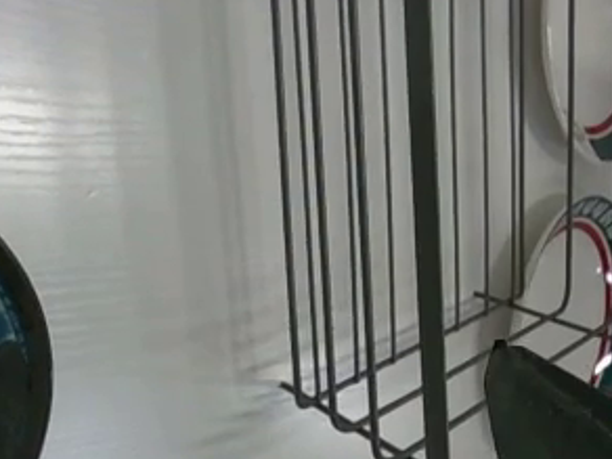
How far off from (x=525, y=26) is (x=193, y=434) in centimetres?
32.0

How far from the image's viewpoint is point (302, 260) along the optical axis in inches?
15.58

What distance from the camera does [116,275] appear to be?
0.32 meters

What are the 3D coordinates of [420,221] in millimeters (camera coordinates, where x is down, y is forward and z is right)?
(-3, 289, 40)

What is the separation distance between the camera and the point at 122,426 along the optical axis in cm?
32.7

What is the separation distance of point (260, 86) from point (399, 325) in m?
0.16

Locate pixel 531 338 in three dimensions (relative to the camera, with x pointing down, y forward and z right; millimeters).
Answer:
(76, 574, 157)

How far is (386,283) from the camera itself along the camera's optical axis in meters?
0.44

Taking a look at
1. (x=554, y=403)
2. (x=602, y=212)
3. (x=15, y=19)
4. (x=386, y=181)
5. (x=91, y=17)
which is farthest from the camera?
(x=602, y=212)

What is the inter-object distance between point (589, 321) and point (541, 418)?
0.56 m

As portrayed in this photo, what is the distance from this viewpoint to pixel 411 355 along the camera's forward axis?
0.47 meters

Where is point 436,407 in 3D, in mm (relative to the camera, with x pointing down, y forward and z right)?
(65, 297, 47)

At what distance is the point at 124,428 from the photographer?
12.88 inches

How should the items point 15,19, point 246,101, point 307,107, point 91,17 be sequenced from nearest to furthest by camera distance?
point 15,19, point 91,17, point 246,101, point 307,107

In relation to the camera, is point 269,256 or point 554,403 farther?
point 269,256

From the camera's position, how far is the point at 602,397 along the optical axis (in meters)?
0.11

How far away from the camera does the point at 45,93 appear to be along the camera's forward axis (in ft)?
0.95

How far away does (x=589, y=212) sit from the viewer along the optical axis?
0.59m

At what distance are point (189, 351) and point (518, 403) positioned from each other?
237 mm

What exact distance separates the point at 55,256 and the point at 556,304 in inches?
15.85

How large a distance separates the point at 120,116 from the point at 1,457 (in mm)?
199

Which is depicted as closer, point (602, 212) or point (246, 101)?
point (246, 101)
